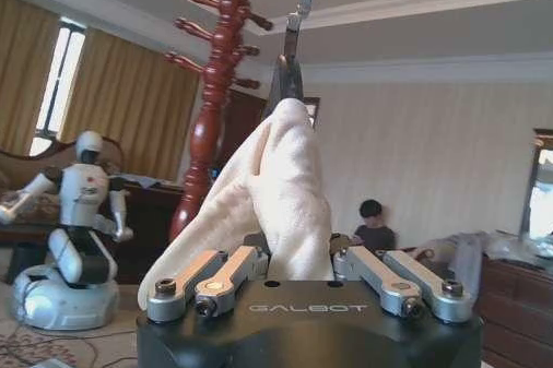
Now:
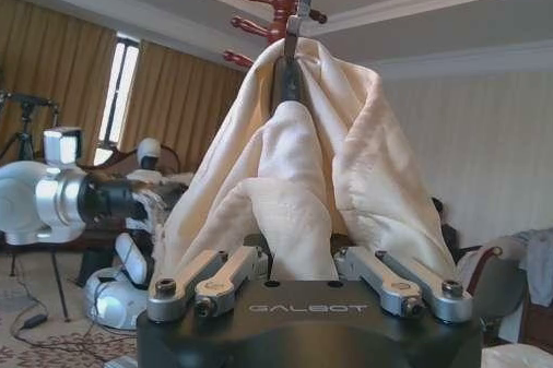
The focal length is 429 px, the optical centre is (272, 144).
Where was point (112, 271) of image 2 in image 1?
[43, 268]
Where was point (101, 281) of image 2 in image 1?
[31, 279]
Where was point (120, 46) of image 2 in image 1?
[64, 31]
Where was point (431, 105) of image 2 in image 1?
[376, 110]
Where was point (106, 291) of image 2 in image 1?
[36, 289]
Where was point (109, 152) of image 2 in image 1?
[48, 142]
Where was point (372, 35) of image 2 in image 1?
[323, 38]
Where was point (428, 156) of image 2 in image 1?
[371, 160]
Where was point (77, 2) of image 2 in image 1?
out of view
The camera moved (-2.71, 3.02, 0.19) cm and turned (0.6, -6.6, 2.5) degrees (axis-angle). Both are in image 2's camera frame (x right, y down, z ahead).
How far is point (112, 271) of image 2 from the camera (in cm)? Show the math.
Same point in image 1: (43, 268)
Lens distortion: small
Corrected for the turn = (43, 268) rotated by (-0.6, 6.6, -2.5) degrees = (108, 275)
Parallax in x = 108 - 112 = -4 px, too small to triangulate
Depth by eye: about 265.5 cm
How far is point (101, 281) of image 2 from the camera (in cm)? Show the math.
Same point in image 1: (31, 279)
Lens distortion: small
Corrected for the turn = (31, 279) rotated by (-0.6, 6.6, -2.5) degrees = (97, 285)
Parallax in x = 97 - 101 = -4 px, too small to triangulate
Depth by eye: about 256.3 cm
